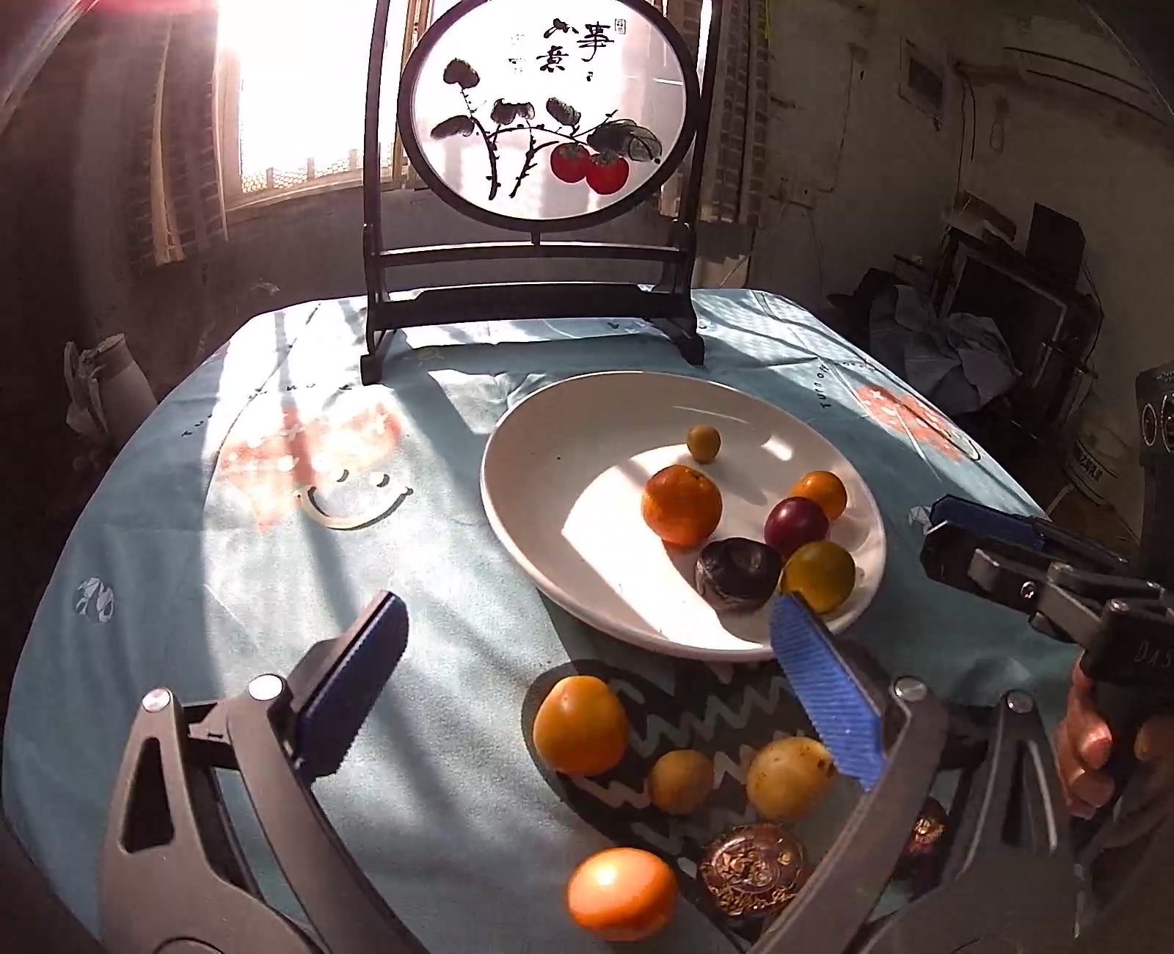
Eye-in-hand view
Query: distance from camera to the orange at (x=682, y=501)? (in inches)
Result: 9.2
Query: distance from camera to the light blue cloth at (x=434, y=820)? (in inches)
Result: 5.1
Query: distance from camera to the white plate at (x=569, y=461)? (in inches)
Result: 12.1
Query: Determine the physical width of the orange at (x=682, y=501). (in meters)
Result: 0.045
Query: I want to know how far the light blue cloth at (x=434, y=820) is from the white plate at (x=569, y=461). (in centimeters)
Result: 23.3
